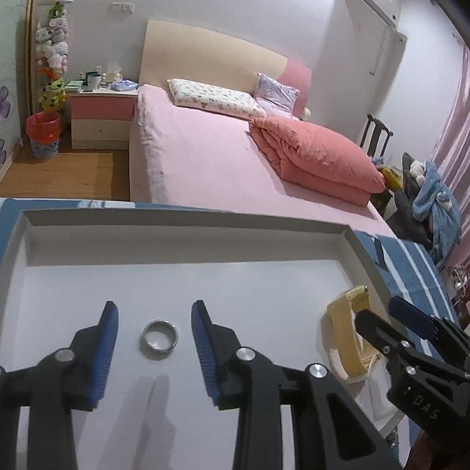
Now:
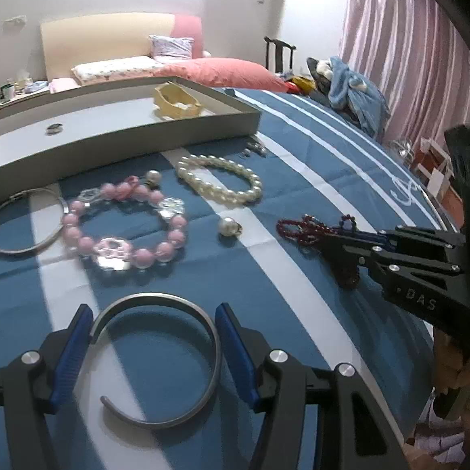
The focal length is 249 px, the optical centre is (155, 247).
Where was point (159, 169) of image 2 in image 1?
out of view
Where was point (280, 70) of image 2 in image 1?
[372, 153]
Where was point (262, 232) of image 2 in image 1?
out of view
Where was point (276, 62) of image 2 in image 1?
[370, 143]
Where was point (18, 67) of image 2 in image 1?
[111, 58]
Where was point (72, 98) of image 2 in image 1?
[201, 230]
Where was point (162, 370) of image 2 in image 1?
out of view
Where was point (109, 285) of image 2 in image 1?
out of view
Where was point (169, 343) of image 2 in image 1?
out of view
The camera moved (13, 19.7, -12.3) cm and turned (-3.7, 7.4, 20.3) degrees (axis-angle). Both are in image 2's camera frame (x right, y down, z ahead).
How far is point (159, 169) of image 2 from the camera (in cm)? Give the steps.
Match in image 1: out of view, so can't triangulate
Estimated depth ~ 21.5 cm
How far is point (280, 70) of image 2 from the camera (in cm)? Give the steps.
Match in image 1: (372, 153)
Lens distortion: too large to triangulate
Estimated depth ~ 189.7 cm
